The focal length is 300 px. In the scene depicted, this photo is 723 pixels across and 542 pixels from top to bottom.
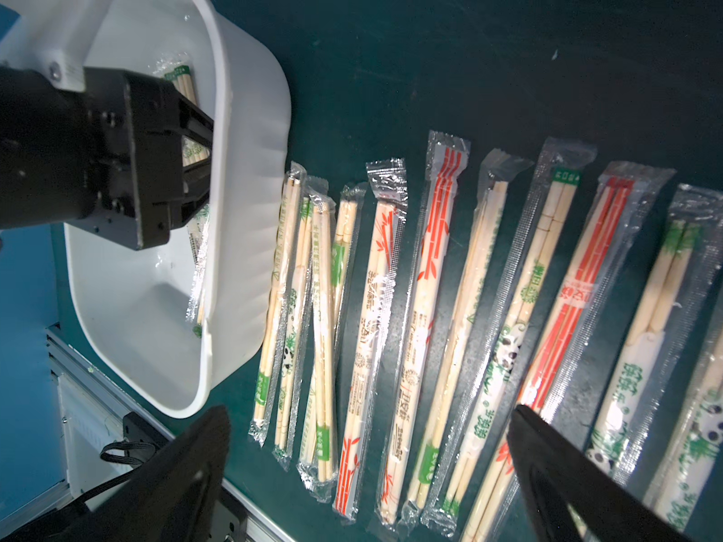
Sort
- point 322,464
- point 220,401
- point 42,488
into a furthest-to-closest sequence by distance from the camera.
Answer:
point 42,488 → point 220,401 → point 322,464

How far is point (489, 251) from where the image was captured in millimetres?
154

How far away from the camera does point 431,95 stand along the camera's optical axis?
0.154m

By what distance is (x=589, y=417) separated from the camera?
0.153 m

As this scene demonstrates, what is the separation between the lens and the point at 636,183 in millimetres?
125

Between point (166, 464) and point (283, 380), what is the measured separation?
182 mm

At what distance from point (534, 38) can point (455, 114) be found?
4.2 cm

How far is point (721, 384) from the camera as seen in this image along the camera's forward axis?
127mm

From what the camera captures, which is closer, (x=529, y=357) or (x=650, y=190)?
(x=650, y=190)

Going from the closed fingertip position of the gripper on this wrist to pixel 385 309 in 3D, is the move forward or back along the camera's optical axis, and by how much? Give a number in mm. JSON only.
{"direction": "forward", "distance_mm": 94}

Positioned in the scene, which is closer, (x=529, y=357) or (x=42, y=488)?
(x=529, y=357)

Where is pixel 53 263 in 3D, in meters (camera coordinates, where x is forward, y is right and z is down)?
(0.417, -0.423, -0.009)

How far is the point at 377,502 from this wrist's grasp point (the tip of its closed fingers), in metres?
0.169

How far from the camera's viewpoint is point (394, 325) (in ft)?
0.626

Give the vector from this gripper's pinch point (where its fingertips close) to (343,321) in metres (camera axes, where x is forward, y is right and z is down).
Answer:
(0.112, -0.013, -0.015)

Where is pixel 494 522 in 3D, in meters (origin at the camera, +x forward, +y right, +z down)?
(0.187, 0.079, 0.139)

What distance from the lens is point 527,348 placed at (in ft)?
0.520

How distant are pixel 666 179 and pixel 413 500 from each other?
216 mm

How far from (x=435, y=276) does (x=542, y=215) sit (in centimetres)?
5.9

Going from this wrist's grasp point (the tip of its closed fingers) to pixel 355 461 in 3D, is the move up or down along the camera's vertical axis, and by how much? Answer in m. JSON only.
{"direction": "down", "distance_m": 0.081}

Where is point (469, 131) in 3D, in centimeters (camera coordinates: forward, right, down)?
(15.0, 5.4, -6.5)

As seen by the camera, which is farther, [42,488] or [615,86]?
[42,488]

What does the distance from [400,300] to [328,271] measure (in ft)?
0.164

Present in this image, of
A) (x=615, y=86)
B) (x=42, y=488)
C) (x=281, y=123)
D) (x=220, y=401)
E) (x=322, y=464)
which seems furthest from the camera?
(x=42, y=488)

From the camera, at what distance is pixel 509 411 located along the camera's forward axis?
0.554 feet

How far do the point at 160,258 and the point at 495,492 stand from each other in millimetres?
314

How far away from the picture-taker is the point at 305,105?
0.188 meters
